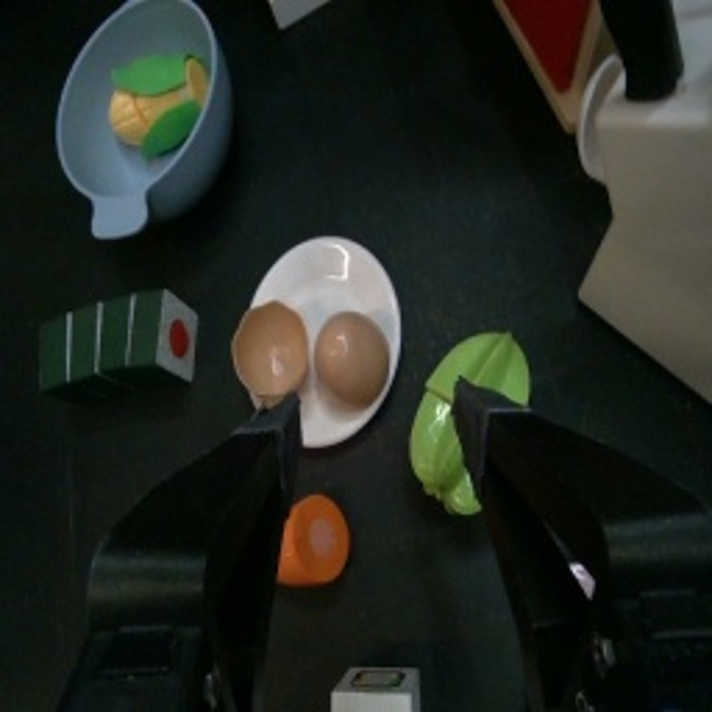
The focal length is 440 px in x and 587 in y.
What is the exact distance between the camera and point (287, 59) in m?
0.316

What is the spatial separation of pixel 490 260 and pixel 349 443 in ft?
0.366

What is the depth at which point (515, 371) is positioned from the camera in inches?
8.28

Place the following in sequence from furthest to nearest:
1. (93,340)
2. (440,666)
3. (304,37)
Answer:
(304,37) → (93,340) → (440,666)

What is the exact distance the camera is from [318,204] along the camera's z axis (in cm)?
28.2

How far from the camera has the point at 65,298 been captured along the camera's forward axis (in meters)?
0.317

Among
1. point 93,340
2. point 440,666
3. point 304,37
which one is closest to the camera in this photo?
point 440,666

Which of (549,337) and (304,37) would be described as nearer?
(549,337)

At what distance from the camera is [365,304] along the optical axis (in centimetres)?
25.6

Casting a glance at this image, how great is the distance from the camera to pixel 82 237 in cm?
32.5

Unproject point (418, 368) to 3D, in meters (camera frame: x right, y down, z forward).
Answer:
(0.033, 0.006, 0.243)

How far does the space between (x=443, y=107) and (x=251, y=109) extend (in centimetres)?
13.7

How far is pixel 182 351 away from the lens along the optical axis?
26.7 cm

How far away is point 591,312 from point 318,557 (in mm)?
170

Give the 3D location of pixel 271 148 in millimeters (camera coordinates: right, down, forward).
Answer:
(-60, -106, 301)

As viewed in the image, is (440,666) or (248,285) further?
(248,285)

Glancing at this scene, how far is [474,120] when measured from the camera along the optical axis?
0.270m

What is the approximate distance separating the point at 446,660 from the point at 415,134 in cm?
22.6

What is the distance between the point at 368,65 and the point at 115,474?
0.262m

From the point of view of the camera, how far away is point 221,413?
0.875 ft

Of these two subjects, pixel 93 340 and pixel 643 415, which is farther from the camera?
pixel 93 340

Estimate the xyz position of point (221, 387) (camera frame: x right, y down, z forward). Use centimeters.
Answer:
(-8.5, 1.6, 27.0)

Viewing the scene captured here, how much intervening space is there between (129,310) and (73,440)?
0.293 ft
